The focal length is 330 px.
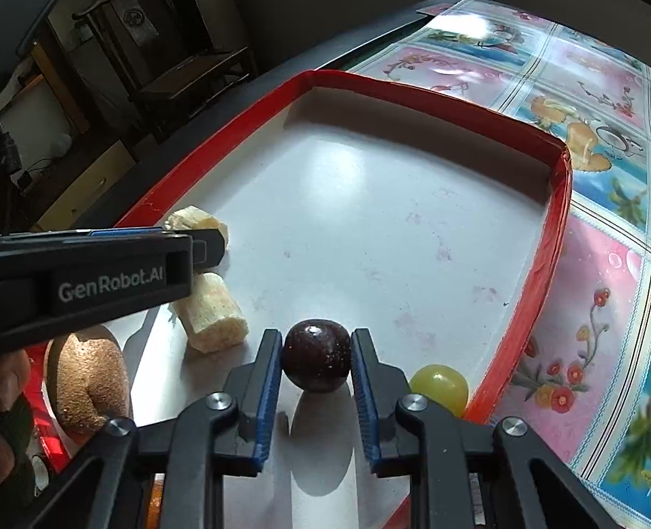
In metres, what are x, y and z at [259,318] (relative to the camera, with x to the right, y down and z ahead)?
(-0.031, 0.026, 0.155)

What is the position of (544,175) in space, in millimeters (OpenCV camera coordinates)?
(132, -52, 163)

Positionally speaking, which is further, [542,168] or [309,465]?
[542,168]

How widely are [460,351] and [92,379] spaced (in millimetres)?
160

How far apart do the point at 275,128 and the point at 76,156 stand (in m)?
1.72

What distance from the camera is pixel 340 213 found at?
18.2 cm

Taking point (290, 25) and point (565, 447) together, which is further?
point (290, 25)

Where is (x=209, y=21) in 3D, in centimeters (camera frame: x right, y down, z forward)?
(-58.0, -124.0, 128.6)

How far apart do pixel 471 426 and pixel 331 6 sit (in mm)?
1633

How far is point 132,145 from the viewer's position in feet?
4.61

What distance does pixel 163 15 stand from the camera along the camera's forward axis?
1.08 m

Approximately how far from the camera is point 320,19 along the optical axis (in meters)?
1.26

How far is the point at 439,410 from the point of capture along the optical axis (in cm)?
7.3

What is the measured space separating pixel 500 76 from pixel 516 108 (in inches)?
2.37

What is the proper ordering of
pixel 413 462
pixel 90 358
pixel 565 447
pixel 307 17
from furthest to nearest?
pixel 307 17 → pixel 90 358 → pixel 565 447 → pixel 413 462

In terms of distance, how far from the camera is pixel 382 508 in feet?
0.33

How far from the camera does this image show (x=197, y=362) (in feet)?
0.48

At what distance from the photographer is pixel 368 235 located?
0.558 ft

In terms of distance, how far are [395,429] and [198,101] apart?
133.0cm

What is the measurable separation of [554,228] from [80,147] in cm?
197.4

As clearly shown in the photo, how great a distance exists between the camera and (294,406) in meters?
0.13

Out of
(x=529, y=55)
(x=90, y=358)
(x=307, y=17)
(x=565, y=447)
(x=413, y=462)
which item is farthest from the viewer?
(x=307, y=17)

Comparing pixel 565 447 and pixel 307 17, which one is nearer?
pixel 565 447
